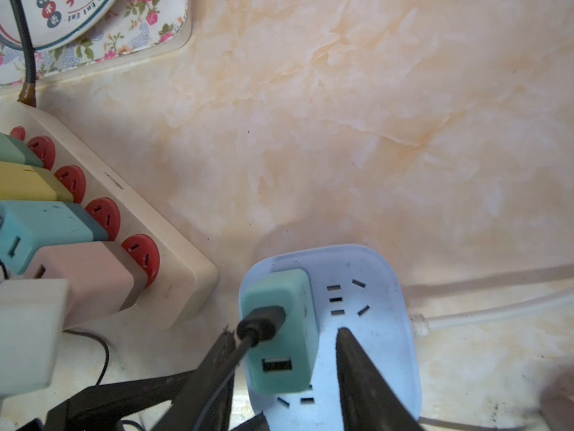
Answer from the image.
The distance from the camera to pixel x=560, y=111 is six inches.
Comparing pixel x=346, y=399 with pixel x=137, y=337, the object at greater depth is pixel x=137, y=337.
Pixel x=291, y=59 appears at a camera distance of eight inches.
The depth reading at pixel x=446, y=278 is six inches.
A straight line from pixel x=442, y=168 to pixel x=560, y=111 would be three inches long.
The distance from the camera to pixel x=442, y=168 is six inches.
